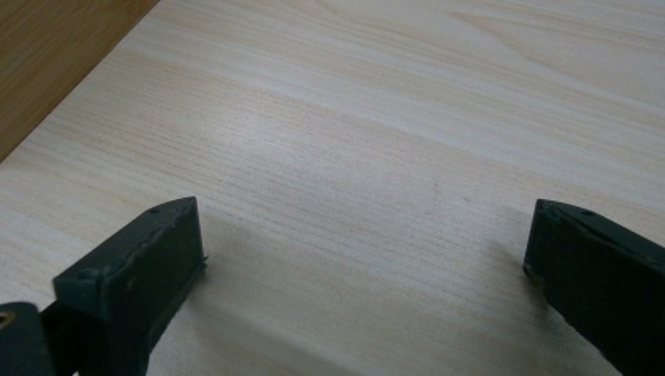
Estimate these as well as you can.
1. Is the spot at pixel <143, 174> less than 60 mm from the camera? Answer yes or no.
no
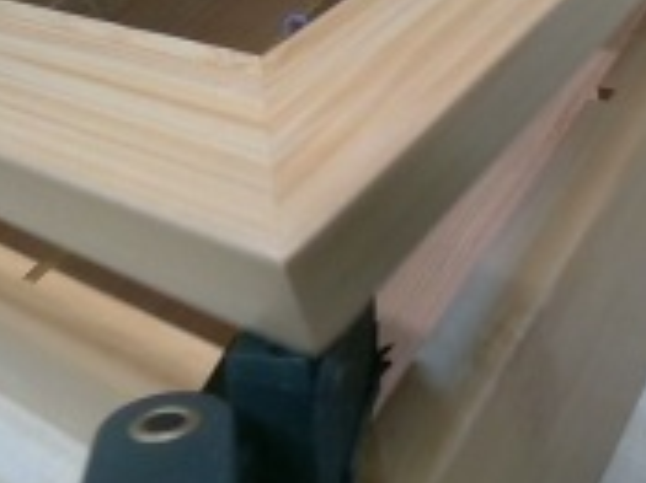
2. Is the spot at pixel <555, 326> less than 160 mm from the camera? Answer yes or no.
yes
